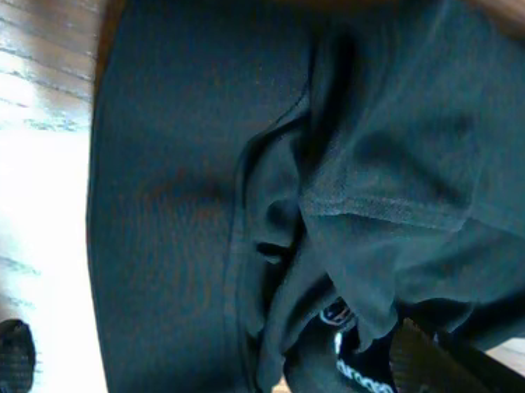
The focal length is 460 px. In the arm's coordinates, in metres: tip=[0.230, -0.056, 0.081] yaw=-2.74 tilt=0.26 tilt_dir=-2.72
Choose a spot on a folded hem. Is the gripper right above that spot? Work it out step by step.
Folded hem: pixel (170, 209)
Spot straight below the gripper: (155, 177)
Error right in the image ≈ 0.003 m
Error up in the image ≈ -0.012 m
Image right, in the arm's axes = (cos(yaw), sin(yaw)) = (cos(-2.74), sin(-2.74)) = (-0.920, -0.391)
Image up, in the arm's axes = (-sin(yaw), cos(yaw)) = (0.391, -0.920)
Move = error right × image right + error up × image up = 0.003 × (-0.920, -0.391) + (-0.012) × (0.391, -0.920) = (-0.007, 0.010) m
Target = tip + move = (0.230, -0.056) + (-0.007, 0.010) = (0.223, -0.046) m
Distance to move = √((-0.007)² + 0.010²) = 0.012 m
Lined up (within 0.02 m)? 0.012 < 0.02, so yes
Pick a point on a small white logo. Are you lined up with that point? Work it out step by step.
Small white logo: pixel (359, 376)
Spot straight below the gripper: (155, 177)
Error right in the image ≈ 0.085 m
Error up in the image ≈ -0.100 m
Image right, in the arm's axes = (cos(yaw), sin(yaw)) = (cos(-2.74), sin(-2.74)) = (-0.920, -0.391)
Image up, in the arm's axes = (-sin(yaw), cos(yaw)) = (0.391, -0.920)
Move = error right × image right + error up × image up = 0.085 × (-0.920, -0.391) + (-0.100) × (0.391, -0.920) = (-0.117, 0.059) m
Target = tip + move = (0.230, -0.056) + (-0.117, 0.059) = (0.113, 0.003) m
Distance to move = √((-0.117)² + 0.059²) = 0.131 m
Lined up (within 0.02 m)? 0.131 ≥ 0.02, so no
